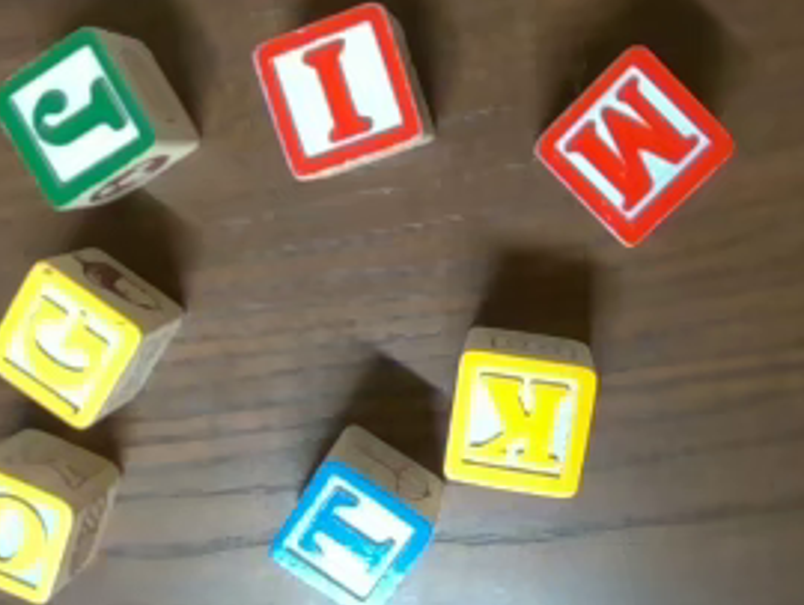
The yellow cube near (528,379) appears at a camera distance of eight inches.
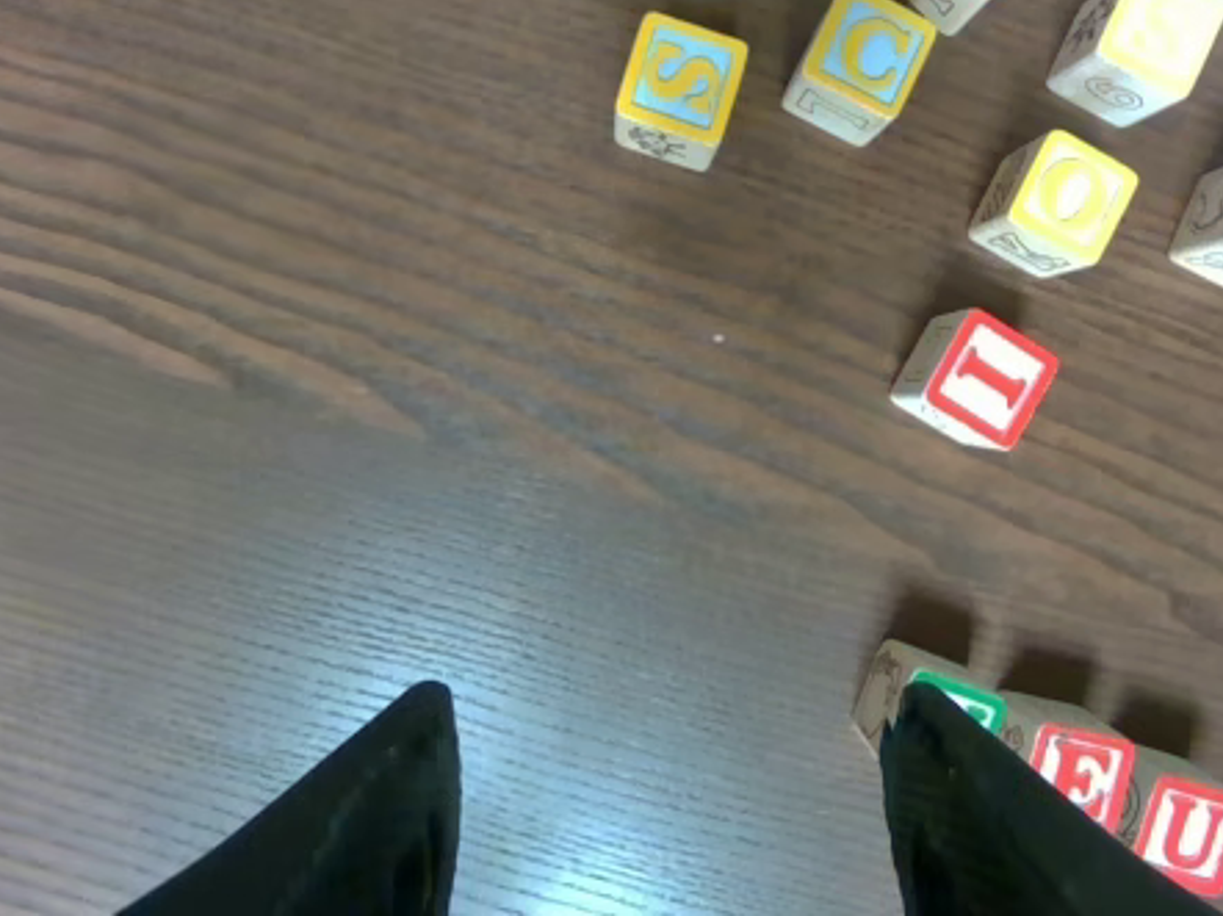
The yellow cube near (687,62) appears at a camera distance of ten inches.
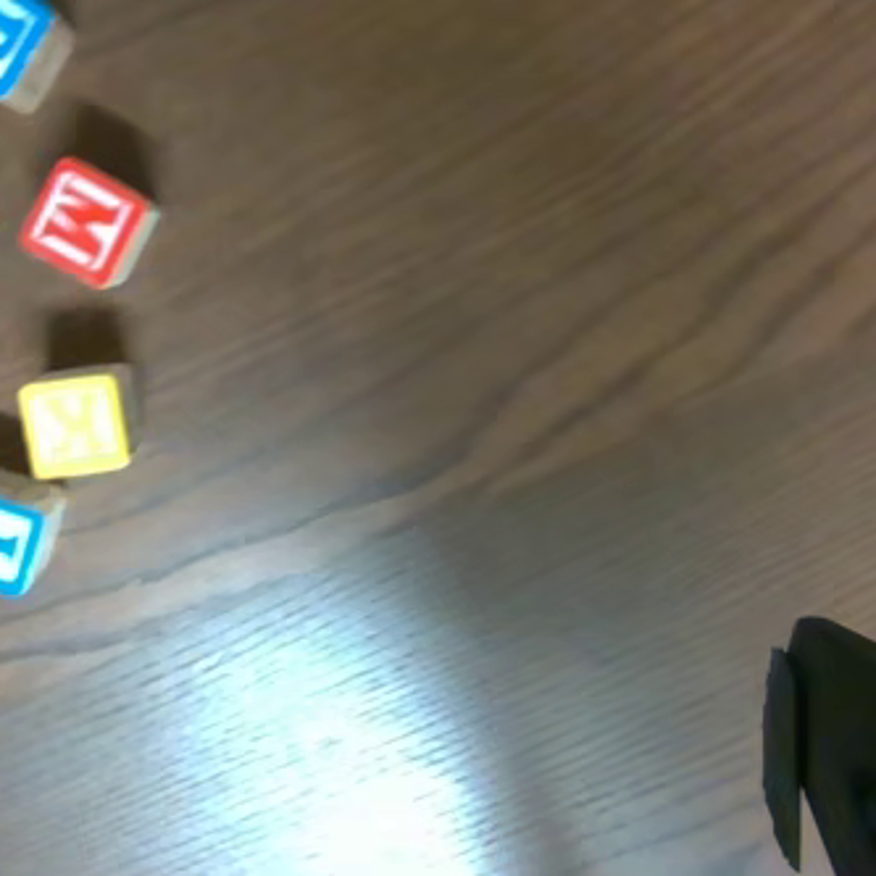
The yellow cube near (74,401) appears at a camera distance of eleven inches.
